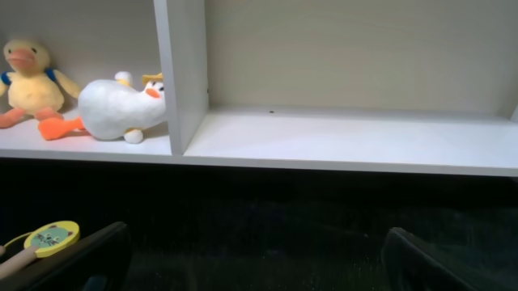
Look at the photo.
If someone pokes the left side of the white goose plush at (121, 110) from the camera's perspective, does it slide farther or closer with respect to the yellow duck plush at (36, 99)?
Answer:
farther
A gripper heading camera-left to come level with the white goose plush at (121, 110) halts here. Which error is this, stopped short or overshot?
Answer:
stopped short
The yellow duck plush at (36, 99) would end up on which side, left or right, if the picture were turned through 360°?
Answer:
left
